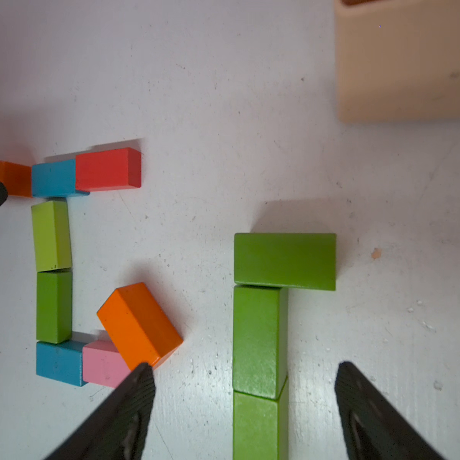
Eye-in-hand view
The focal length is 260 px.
how much further does the gripper need to advance to be level with the green block near [276, 259]
a: 3.5 cm
b: 6.6 cm
=> b: 6.6 cm
left/right + up/down from the gripper's centerline to the green block near [276, 259]
=> right by 1.6 cm / up by 0.5 cm
